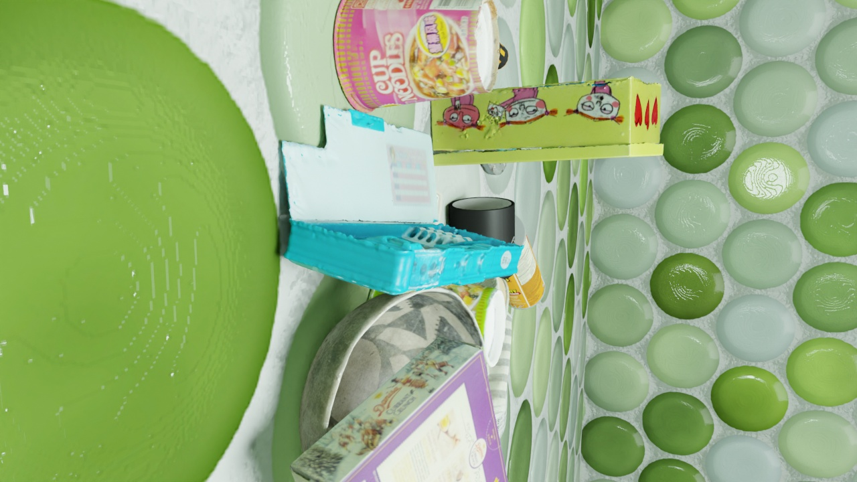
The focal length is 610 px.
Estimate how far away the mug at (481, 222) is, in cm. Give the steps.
Edges: (446, 210), (515, 221)
True size ≈ 8.7 cm
Size in pixels = √((515 − 446)² + (221 − 210)²) = 70 px
Depth = focal length × true size ÷ size in pixels = 610 × 8.7 ÷ 70 = 75.8 cm
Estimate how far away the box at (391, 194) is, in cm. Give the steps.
Edges: (280, 174), (522, 247)
True size ≈ 20.0 cm
Size in pixels = √((522 − 280)² + (247 − 174)²) = 253 px
Depth = focal length × true size ÷ size in pixels = 610 × 20.0 ÷ 253 = 48.2 cm
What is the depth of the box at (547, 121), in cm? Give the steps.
Edges: (431, 126), (661, 115)
True size ≈ 24.3 cm
Size in pixels = √((661 − 431)² + (126 − 115)²) = 230 px
Depth = focal length × true size ÷ size in pixels = 610 × 24.3 ÷ 230 = 64.4 cm
